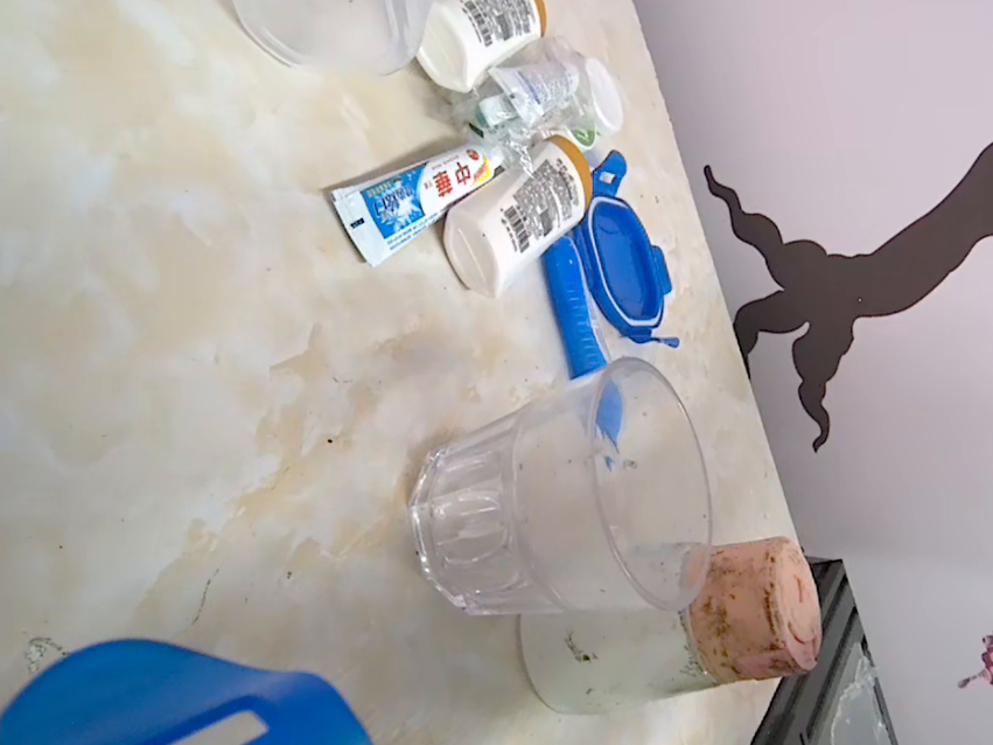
How much jaw opening does the white bottle located at column 507, row 224 require? -> 0.038m
Estimate depth: the white bottle located at column 507, row 224. -> 0.351m
